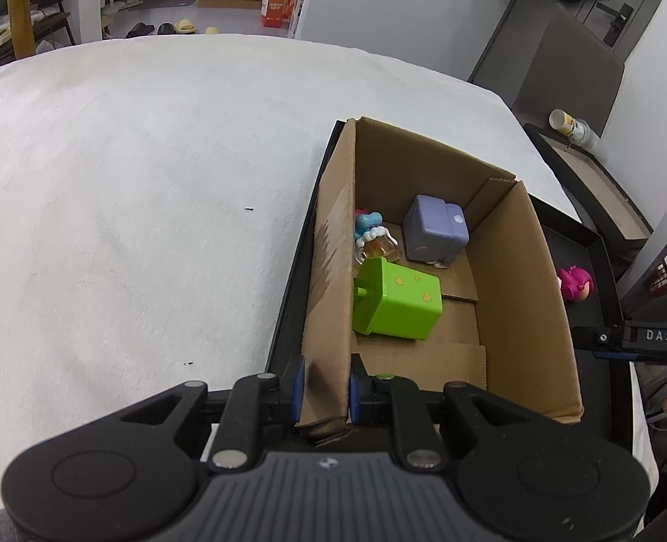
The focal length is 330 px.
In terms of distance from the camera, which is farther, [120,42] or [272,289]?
[120,42]

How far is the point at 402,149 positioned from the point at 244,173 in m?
0.157

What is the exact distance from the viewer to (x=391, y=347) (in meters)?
0.234

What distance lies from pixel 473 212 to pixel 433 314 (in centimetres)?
12.1

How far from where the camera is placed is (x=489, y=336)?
0.838 feet

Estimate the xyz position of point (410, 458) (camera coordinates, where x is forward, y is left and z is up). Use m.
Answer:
(0.059, -0.016, -0.038)

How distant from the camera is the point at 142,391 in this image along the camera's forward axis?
0.604ft

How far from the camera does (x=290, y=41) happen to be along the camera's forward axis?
54.8 centimetres

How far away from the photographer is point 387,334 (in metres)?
0.225

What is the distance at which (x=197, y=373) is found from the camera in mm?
202

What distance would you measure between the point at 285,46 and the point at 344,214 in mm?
543

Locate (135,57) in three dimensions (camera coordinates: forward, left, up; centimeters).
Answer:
(42.6, 35.0, 38.9)

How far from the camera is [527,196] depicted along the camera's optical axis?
0.236 meters

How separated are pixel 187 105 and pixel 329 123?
0.186m

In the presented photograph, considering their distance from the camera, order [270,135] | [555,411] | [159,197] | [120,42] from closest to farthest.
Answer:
[555,411], [159,197], [270,135], [120,42]

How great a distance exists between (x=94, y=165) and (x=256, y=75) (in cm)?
28.0

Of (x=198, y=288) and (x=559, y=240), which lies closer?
(x=198, y=288)

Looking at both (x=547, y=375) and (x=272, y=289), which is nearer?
(x=547, y=375)

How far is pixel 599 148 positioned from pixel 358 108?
2.849 ft

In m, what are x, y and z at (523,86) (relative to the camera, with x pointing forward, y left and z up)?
(0.686, -0.509, 0.498)

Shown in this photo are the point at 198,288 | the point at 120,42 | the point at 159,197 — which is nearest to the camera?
the point at 198,288

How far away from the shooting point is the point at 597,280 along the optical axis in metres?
0.373

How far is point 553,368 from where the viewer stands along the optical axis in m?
0.180
